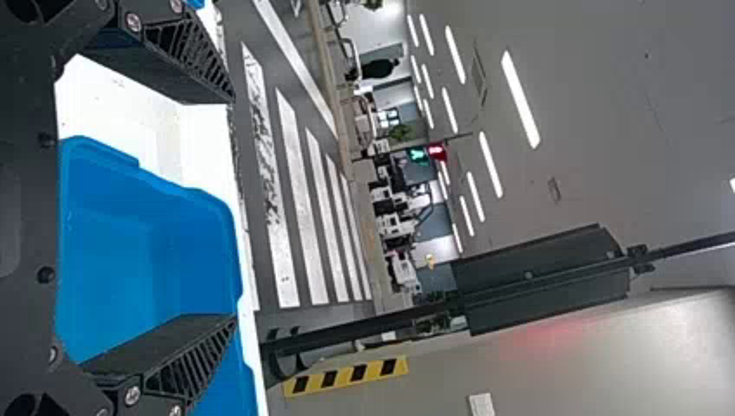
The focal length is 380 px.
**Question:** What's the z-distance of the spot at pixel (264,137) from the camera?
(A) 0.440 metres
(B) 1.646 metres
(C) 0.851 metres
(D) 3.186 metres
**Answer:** D

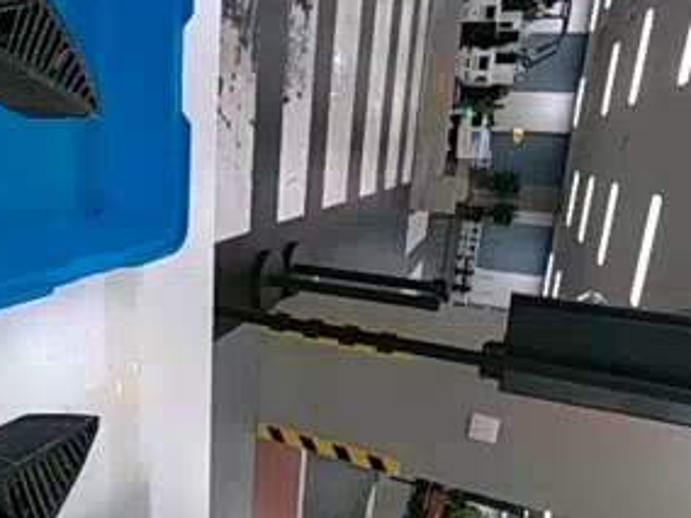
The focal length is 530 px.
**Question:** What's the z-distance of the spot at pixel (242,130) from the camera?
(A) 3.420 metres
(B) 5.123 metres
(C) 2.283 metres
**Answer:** C

